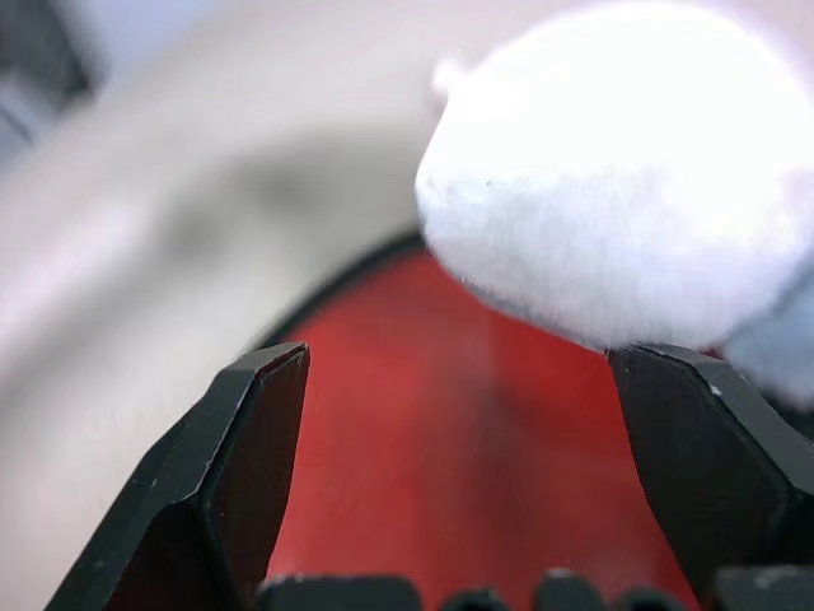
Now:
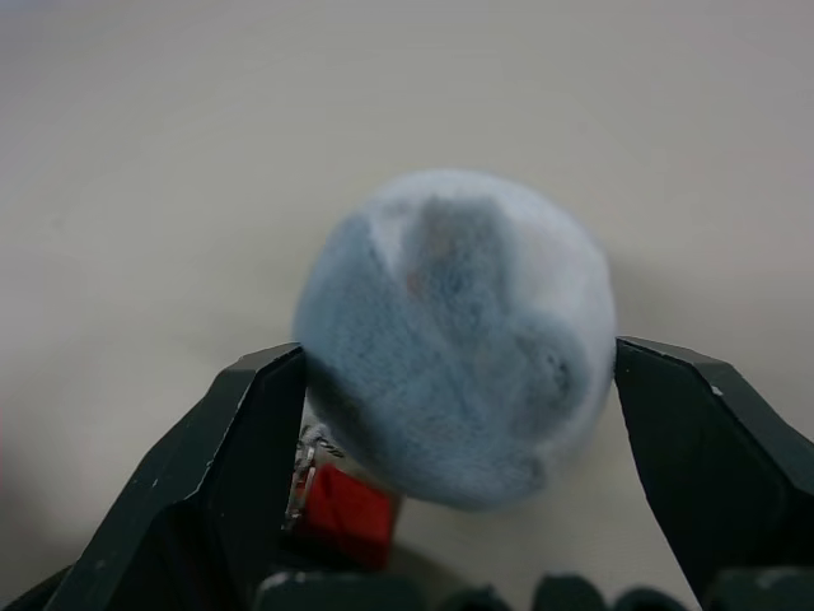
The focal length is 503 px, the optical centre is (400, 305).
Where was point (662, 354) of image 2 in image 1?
on the gripper
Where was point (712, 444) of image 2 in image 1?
on the gripper
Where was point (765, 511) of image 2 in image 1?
on the gripper
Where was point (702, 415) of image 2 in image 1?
on the gripper
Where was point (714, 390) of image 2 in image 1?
on the gripper
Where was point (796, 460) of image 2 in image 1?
on the gripper
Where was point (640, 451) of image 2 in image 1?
on the gripper
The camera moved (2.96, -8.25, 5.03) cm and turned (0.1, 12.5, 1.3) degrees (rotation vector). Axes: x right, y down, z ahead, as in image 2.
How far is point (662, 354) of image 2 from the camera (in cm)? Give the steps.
Match in image 1: it moves with the camera, so can't triangulate
Depth by eye ~ 8.0 cm
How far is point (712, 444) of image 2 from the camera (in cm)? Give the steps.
Match in image 1: it moves with the camera, so can't triangulate
Depth by eye ~ 6.9 cm
